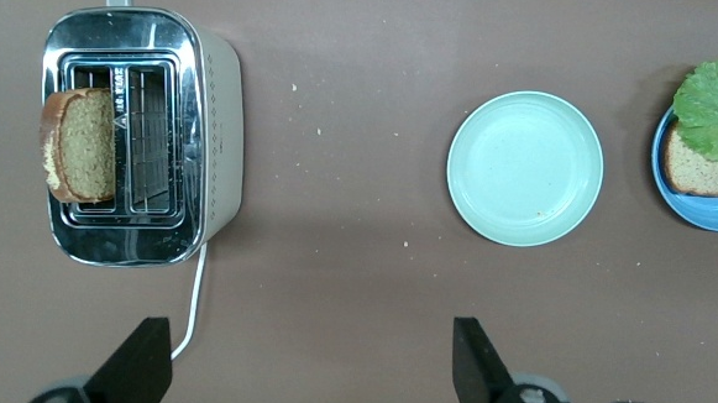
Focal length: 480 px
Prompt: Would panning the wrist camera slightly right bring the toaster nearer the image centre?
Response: no

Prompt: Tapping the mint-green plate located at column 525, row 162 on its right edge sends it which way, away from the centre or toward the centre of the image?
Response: toward the centre

